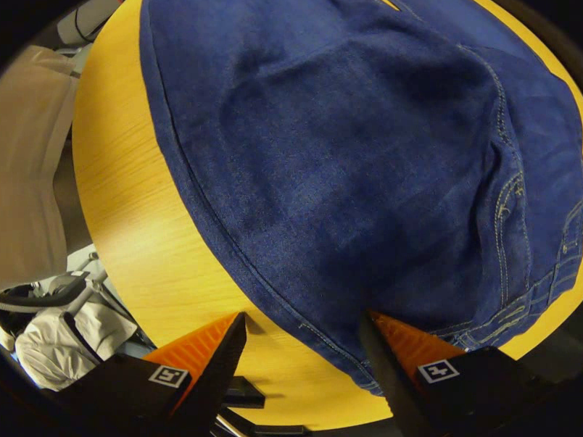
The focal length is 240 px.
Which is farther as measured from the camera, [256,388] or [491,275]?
[256,388]

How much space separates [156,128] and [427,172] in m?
0.162

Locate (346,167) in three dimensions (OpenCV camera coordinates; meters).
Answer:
(0.028, -0.029, 0.111)

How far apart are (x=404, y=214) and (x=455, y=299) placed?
80 millimetres

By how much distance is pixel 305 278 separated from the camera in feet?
0.406

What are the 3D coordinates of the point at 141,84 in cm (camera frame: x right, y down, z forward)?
(-10.9, -10.8, 11.2)

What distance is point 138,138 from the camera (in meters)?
0.121

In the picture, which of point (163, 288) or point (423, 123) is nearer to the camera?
point (423, 123)

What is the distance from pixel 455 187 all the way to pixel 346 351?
0.140 m

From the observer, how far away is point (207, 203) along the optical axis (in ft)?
0.397

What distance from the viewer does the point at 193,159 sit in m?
0.117

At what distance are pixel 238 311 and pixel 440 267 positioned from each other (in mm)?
132

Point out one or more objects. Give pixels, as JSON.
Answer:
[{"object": "waistband", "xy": [534, 292]}]

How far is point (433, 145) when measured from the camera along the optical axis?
10.4 cm

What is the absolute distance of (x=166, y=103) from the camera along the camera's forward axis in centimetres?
11.2

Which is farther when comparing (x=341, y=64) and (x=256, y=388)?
(x=256, y=388)

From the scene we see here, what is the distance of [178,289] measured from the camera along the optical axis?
0.459ft

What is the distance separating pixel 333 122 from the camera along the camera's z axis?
0.354ft
